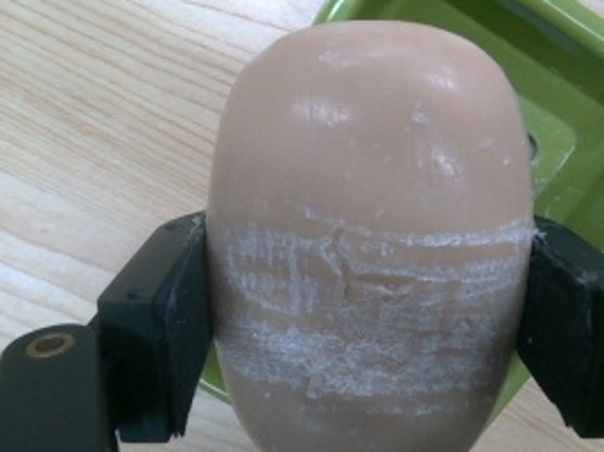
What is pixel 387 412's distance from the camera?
0.272 feet

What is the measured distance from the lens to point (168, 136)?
154 millimetres

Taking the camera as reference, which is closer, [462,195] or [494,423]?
[462,195]

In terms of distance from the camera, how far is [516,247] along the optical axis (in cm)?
8.1

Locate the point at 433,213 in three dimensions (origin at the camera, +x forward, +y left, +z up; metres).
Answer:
(0.074, -0.020, 0.002)

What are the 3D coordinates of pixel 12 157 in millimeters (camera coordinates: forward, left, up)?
(162, 92, 22)

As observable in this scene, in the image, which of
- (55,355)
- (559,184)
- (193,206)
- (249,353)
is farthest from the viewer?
(193,206)

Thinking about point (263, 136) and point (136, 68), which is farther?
point (136, 68)

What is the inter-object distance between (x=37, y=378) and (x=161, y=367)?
0.050 feet

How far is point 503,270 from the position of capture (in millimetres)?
80

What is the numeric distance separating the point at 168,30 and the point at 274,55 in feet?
0.269

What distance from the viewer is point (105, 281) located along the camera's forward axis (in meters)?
0.168

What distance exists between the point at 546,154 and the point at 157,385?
0.117 metres

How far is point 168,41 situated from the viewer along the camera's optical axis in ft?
0.483

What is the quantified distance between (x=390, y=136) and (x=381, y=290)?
0.024m

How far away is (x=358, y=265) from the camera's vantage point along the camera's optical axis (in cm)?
7.6

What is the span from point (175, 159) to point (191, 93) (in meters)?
0.021

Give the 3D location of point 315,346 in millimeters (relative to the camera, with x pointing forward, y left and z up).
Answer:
(82, -2, -20)

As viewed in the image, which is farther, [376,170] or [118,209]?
[118,209]

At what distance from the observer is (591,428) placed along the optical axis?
0.072 metres

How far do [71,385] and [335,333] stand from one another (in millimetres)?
39

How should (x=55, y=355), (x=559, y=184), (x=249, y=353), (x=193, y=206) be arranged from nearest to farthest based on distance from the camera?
(x=55, y=355), (x=249, y=353), (x=559, y=184), (x=193, y=206)

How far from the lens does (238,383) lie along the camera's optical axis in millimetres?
91
